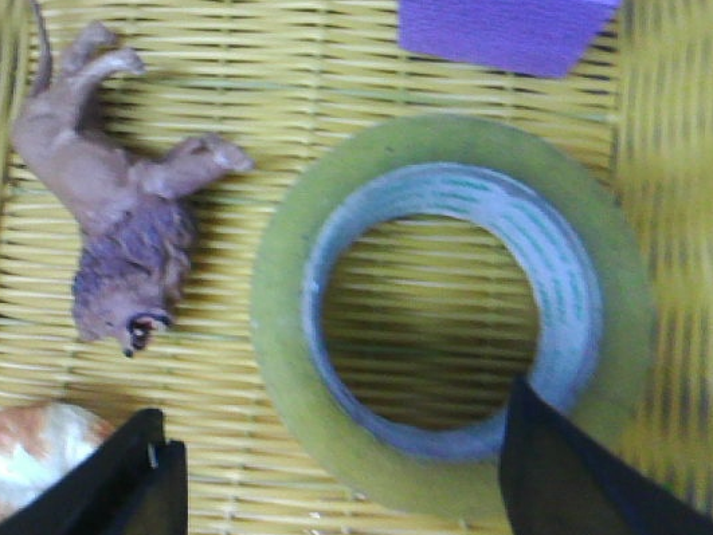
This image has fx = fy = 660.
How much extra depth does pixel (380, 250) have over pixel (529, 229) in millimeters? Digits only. 39
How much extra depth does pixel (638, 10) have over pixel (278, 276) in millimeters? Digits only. 53
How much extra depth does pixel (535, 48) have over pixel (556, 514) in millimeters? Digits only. 129
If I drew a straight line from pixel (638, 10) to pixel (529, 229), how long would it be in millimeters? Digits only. 101
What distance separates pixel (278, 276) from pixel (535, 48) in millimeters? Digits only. 115
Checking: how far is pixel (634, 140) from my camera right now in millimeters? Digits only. 233
